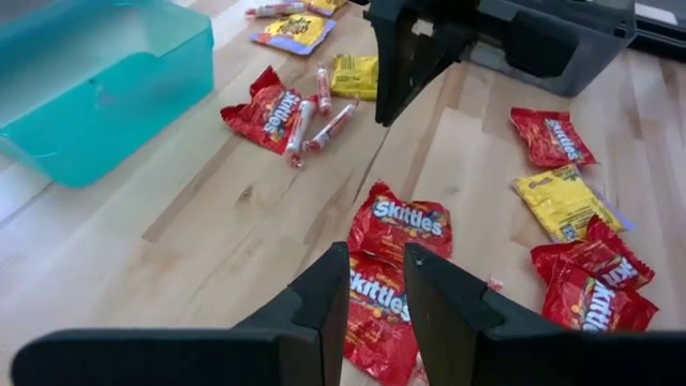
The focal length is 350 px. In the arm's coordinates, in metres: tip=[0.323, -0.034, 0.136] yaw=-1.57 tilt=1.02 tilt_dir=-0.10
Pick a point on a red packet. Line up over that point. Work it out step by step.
Red packet: at (558, 149)
Going straight down, the gripper lands at: (329, 361)
Offset right in the image ≈ 0.226 m
Offset up in the image ≈ 0.200 m
Image right, in the arm's axes = (cos(yaw), sin(yaw)) = (cos(-1.57), sin(-1.57)) = (0.001, -1.000)
Image up, in the arm's axes = (-sin(yaw), cos(yaw)) = (1.000, 0.001)
Move = offset right * image right + offset up * image up = 0.226 * (0.001, -1.000) + 0.200 * (1.000, 0.001) = (0.200, -0.226) m
Target = tip + move = (0.323, -0.034) + (0.200, -0.226) = (0.523, -0.260) m
Length of the move = sqrt(0.200^2 + (-0.226)^2) = 0.302 m
Lined up already (within 0.02 m)? 0.302 >= 0.02, so no
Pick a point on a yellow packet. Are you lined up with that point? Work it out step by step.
Yellow packet: at (356, 69)
Going straight down, the gripper lands at: (329, 361)
Offset right in the image ≈ 0.018 m
Offset up in the image ≈ 0.286 m
Image right, in the arm's axes = (cos(yaw), sin(yaw)) = (cos(-1.57), sin(-1.57)) = (0.001, -1.000)
Image up, in the arm's axes = (-sin(yaw), cos(yaw)) = (1.000, 0.001)
Move = offset right * image right + offset up * image up = 0.018 * (0.001, -1.000) + 0.286 * (1.000, 0.001) = (0.286, -0.018) m
Target = tip + move = (0.323, -0.034) + (0.286, -0.018) = (0.609, -0.052) m
Length of the move = sqrt(0.286^2 + (-0.018)^2) = 0.287 m
Lined up (within 0.02 m)? 0.287 >= 0.02, so no
